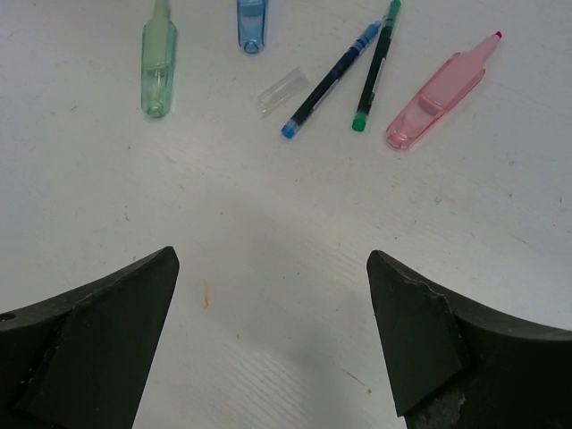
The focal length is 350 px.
the pink highlighter max extent	4.6 inches
range the blue pen at pixel (332,78) to the pink highlighter at pixel (458,76)	3.4 inches
the pink highlighter real width	1.0 inches
the blue pen at pixel (332,78) z-depth	10.3 inches
